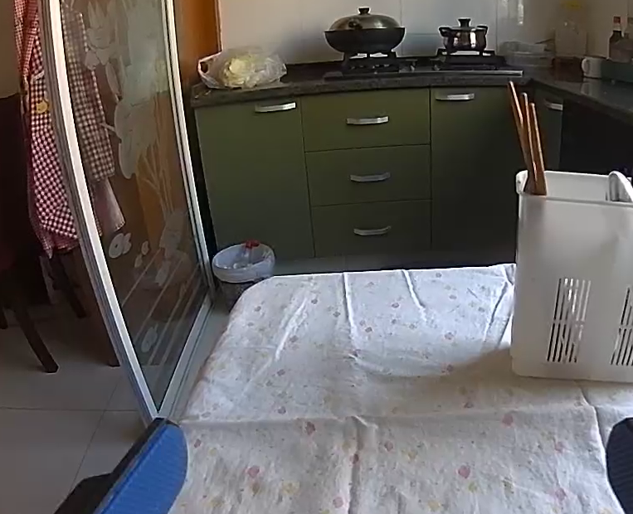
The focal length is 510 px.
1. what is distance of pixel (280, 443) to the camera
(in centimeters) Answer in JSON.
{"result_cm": 35.5}
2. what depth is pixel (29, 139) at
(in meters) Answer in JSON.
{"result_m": 1.249}
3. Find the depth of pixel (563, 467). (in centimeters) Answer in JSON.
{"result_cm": 29.2}
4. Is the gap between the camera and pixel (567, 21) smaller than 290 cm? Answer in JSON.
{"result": true}
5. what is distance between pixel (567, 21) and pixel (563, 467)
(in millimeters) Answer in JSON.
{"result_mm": 2383}
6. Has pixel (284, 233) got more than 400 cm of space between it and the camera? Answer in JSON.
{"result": false}
